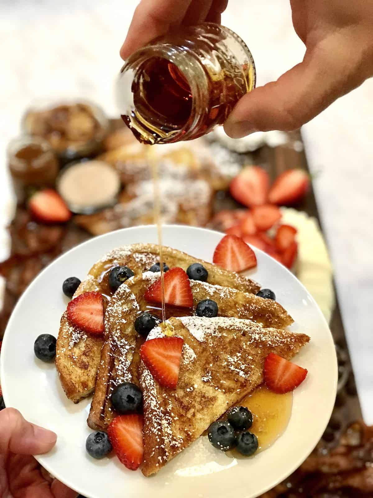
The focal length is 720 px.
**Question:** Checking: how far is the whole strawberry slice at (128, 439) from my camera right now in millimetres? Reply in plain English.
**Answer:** That's 363 mm.

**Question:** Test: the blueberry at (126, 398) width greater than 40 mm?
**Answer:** no

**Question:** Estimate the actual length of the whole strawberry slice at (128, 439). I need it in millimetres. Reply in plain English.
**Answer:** Looks like 28 mm.

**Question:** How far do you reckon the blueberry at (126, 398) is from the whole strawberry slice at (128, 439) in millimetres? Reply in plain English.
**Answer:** Somewhere around 21 mm.

